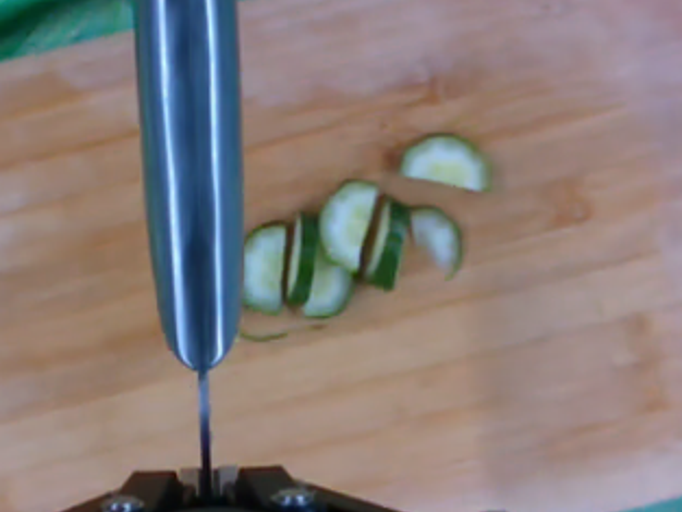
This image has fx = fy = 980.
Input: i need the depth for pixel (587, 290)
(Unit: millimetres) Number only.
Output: 411
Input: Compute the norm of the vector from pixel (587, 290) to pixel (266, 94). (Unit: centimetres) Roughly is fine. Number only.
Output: 15
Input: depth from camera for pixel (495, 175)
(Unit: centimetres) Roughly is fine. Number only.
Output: 40
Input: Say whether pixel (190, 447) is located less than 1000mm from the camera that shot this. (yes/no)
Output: yes
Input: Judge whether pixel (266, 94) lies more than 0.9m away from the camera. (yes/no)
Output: no
